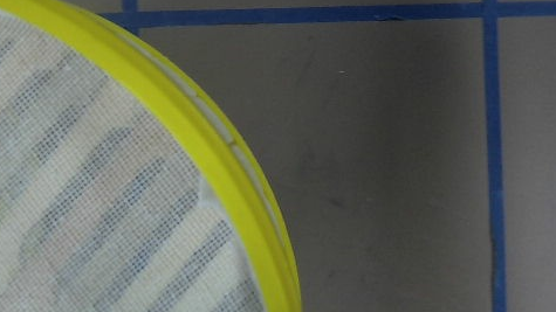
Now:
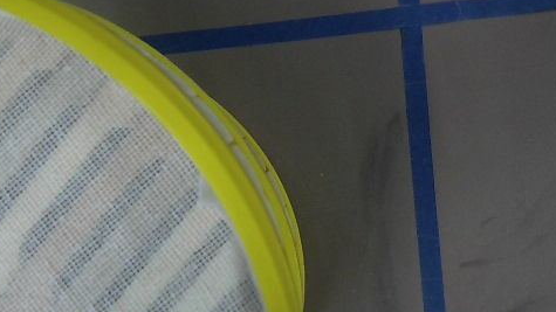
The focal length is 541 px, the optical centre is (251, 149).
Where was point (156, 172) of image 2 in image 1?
moved
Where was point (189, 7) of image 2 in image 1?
out of view
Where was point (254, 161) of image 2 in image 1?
moved
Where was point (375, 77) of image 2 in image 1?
hidden
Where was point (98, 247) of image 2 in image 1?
moved
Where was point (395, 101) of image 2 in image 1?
hidden
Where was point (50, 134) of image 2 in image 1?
moved
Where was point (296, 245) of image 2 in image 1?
hidden
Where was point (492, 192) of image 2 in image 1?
hidden
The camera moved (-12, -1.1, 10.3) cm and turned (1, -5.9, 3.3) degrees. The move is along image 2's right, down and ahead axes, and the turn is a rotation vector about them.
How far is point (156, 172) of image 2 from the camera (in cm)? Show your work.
Same point in image 1: it moved, so can't triangulate
Depth ~ 15.3 cm
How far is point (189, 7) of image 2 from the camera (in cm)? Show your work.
Same point in image 1: out of view, so can't triangulate
Depth ~ 26.1 cm
